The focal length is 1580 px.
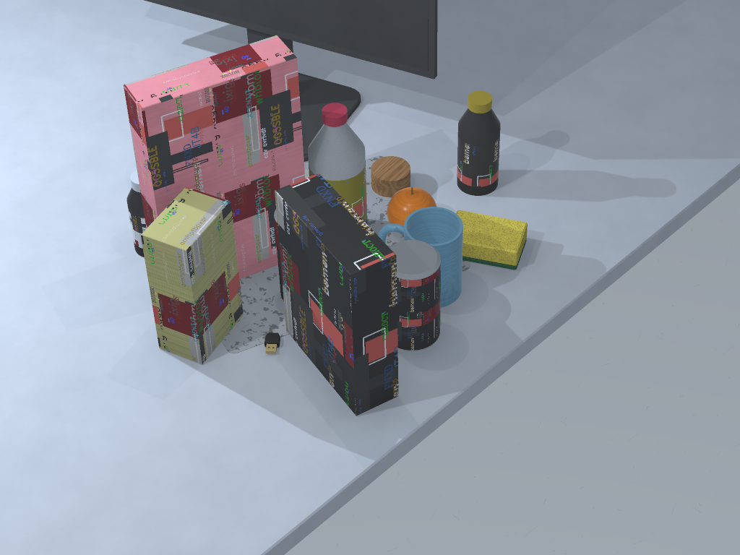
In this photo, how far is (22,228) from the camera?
6.601 ft

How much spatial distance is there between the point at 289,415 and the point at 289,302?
135 millimetres

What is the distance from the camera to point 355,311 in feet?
5.428

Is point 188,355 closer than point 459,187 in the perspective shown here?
Yes

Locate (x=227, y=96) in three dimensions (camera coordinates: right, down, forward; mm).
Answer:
(-157, -201, 1747)

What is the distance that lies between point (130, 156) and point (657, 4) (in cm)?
82.4

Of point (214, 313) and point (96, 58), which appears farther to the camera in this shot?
point (96, 58)

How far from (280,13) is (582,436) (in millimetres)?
914

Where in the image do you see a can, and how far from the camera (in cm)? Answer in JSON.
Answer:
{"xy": [418, 294], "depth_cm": 177.1}

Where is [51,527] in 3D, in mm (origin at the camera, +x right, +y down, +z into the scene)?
(-336, 263, 1662)

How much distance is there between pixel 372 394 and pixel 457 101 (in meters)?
0.582

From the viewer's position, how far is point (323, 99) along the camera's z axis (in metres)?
2.181

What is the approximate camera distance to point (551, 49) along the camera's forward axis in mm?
2272

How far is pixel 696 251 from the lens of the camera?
113.31 inches

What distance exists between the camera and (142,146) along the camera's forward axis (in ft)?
5.745

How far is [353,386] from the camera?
1.735 m

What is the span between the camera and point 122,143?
2.135 meters
